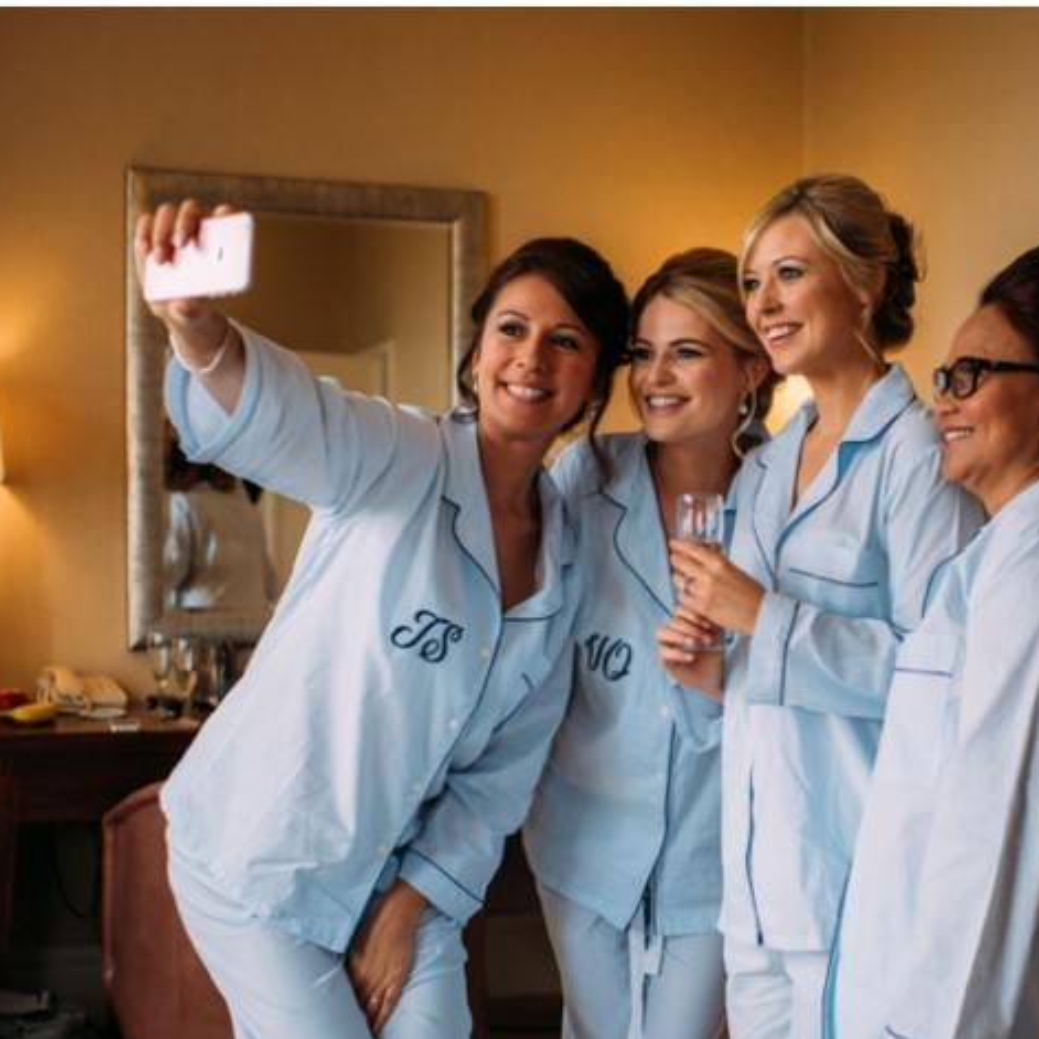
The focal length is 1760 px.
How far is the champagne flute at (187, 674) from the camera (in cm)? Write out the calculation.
Opposite edges: (186, 638), (190, 710)
Physical span across the line of sight ≈ 17.0 cm
Apparent span = √((190 − 186)² + (710 − 638)²) = 72 px
Distance = focal length × physical span ÷ apparent span = 1760 × 17.0 ÷ 72 = 415.6 cm
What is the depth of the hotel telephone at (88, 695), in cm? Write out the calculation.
Opposite edges: (36, 683), (129, 702)
Physical span across the line of sight ≈ 22.0 cm
Apparent span = √((129 − 36)² + (702 − 683)²) = 95 px
Distance = focal length × physical span ÷ apparent span = 1760 × 22.0 ÷ 95 = 407.6 cm
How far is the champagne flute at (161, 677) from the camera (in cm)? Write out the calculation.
Opposite edges: (154, 633), (164, 712)
Physical span across the line of sight ≈ 19.3 cm
Apparent span = √((164 − 154)² + (712 − 633)²) = 80 px
Distance = focal length × physical span ÷ apparent span = 1760 × 19.3 ÷ 80 = 424.6 cm
